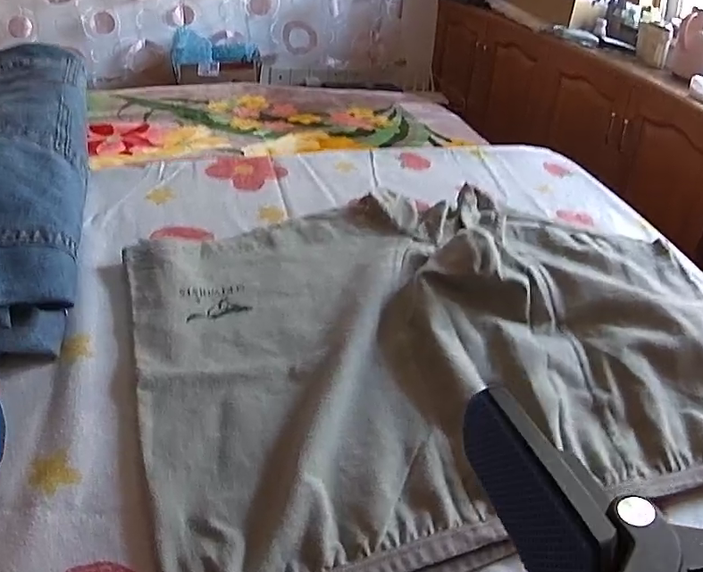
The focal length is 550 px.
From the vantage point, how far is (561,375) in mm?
300

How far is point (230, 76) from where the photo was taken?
1.763 meters

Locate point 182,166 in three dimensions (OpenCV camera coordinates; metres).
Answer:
(-0.140, -0.100, 0.442)

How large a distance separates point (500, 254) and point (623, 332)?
98 mm

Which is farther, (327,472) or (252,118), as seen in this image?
(252,118)

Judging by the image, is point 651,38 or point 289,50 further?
point 289,50

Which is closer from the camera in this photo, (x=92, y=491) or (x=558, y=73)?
(x=92, y=491)

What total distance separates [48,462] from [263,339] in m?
0.132

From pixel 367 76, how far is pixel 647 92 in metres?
1.184

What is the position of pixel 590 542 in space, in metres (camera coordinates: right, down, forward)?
(0.037, 0.037, 0.070)

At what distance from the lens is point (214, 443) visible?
0.239m

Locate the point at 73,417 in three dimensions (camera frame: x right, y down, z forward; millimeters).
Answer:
(-129, 65, 235)

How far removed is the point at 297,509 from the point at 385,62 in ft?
7.167

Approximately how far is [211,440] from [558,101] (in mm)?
1710

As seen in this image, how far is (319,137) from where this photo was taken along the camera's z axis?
1.211 metres

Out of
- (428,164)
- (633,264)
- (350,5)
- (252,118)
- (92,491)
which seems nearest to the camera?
(92,491)

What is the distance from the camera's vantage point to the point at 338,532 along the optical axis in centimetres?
21.3

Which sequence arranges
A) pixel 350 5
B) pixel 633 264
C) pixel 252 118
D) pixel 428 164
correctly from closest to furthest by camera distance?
pixel 633 264, pixel 428 164, pixel 252 118, pixel 350 5

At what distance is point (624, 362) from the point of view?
306mm

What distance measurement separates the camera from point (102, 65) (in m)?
1.778

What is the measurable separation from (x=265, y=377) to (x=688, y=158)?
1.388 meters

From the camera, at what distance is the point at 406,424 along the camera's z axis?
265 millimetres

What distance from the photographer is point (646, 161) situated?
1.369m
